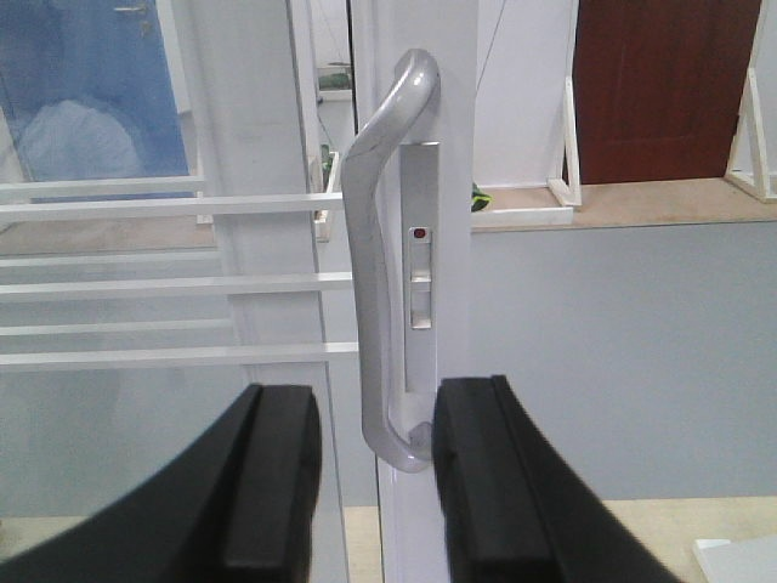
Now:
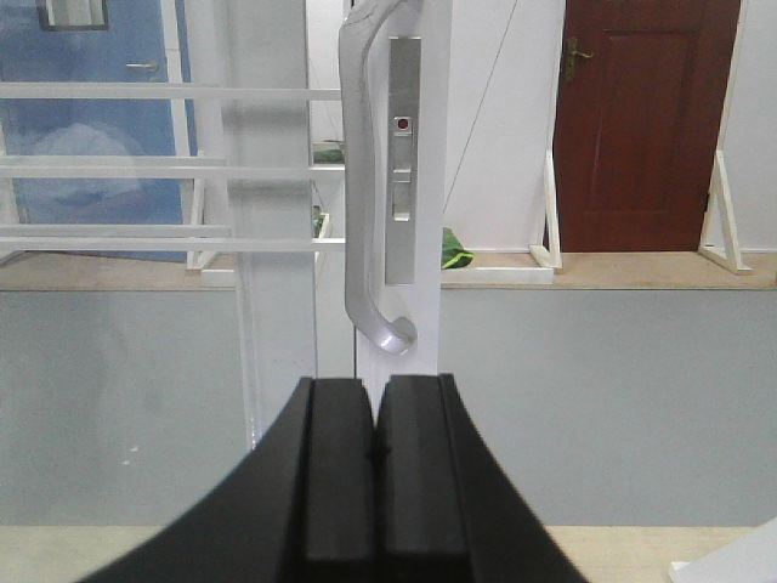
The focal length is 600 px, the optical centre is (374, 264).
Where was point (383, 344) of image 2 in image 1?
[403, 467]
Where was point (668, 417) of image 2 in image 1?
[692, 373]
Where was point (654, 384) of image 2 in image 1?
[679, 335]
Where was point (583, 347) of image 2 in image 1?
[604, 296]
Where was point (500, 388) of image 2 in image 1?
[521, 346]
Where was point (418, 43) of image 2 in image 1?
[435, 148]
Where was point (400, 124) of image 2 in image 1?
[416, 234]
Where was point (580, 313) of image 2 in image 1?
[602, 256]
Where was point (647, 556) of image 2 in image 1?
[671, 530]
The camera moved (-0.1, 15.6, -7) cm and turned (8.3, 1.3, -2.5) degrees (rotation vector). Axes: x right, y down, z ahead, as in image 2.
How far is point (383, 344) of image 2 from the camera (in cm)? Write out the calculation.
Same point in image 1: (403, 467)
Lens distortion: small
Without the rotation = (403, 467) rotated by (-8.3, -1.3, 2.5) degrees = (379, 570)
Shift in y = 570 − 344 = 226 px
Pixels from centre = 570 − 264 = 306 px
Depth = (focal length × move down − pixels from centre × move ahead) ÷ shift = (600 × 15.6 − 306 × (-7)) ÷ 226 = (9360 − (-2142)) ÷ 226 = 11502 ÷ 226 = 50.9 cm
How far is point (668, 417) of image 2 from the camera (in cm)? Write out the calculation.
Same point in image 1: (692, 373)
Lens distortion: small
Without the rotation = (692, 373) rotated by (-8.3, -1.3, 2.5) degrees = (680, 478)
Shift in y = 478 − 417 = 61 px
Pixels from centre = 478 − 264 = 214 px
Depth = (focal length × move down − pixels from centre × move ahead) ÷ shift = (600 × 15.6 − 214 × (-7)) ÷ 61 = (9360 − (-1498)) ÷ 61 = 10858 ÷ 61 = 178.0 cm
